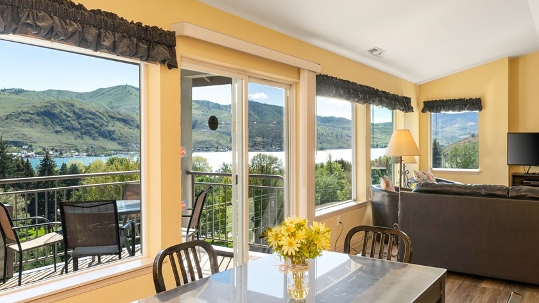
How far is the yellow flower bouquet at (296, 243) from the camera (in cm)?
173.5
